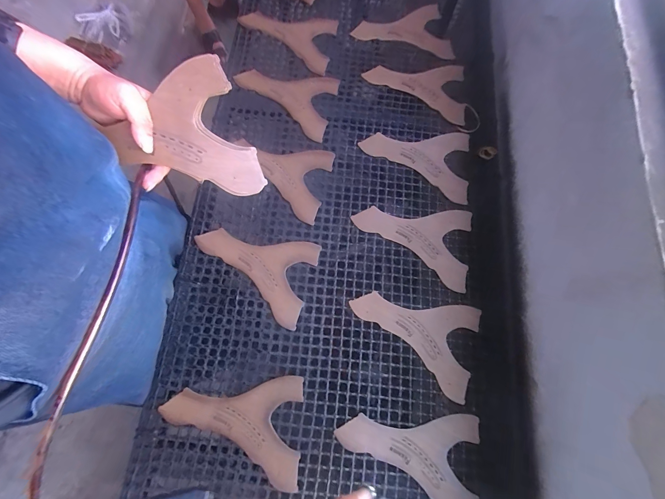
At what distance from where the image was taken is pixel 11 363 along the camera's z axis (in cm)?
18.6

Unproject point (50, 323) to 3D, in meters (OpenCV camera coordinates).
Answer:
(-0.196, 0.051, 0.211)

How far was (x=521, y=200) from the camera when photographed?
599mm

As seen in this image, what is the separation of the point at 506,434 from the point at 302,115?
687mm

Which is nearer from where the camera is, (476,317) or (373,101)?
(476,317)

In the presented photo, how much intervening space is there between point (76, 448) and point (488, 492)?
1.25m

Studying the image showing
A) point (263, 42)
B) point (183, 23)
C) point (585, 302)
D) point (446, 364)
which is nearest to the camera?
point (585, 302)

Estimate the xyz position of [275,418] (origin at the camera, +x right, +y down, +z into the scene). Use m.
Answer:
(-0.091, 0.269, 0.484)

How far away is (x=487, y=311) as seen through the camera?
0.55 meters

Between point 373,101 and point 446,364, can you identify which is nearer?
point 446,364

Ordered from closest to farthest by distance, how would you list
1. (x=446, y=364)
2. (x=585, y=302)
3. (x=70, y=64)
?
(x=70, y=64) < (x=585, y=302) < (x=446, y=364)

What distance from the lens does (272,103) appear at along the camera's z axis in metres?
0.65

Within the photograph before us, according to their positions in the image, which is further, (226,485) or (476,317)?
(476,317)

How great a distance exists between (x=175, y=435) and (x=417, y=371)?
0.40 metres

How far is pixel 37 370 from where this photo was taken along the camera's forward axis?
20.6 cm

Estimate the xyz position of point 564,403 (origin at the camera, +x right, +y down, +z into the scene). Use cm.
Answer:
(31.4, 20.8, 41.3)

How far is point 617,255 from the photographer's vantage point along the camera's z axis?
387mm

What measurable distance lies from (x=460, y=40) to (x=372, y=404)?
0.91 meters

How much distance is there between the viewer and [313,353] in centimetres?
52.3

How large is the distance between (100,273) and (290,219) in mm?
347

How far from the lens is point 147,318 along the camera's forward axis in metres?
0.39

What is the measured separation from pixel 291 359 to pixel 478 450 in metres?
0.33

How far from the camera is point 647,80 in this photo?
0.40 meters
